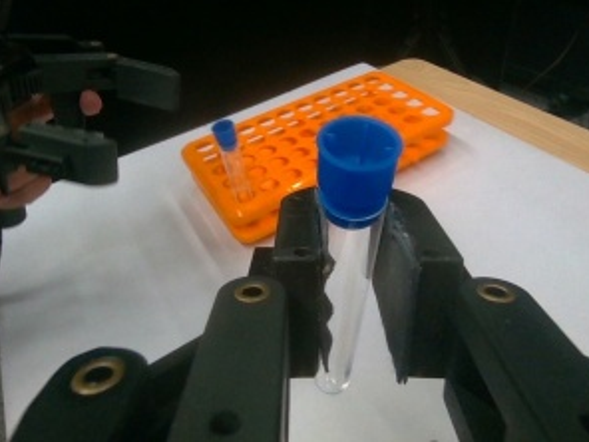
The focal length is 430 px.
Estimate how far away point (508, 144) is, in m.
0.445
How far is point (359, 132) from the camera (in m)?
0.073
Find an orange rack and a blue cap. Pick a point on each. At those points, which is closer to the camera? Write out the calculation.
Orange rack: at (279, 148), depth ~ 39.8 cm
Blue cap: at (361, 144), depth ~ 7.4 cm
Depths: 7.4 < 39.8
Closer to the camera: blue cap
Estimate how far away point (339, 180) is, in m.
0.072
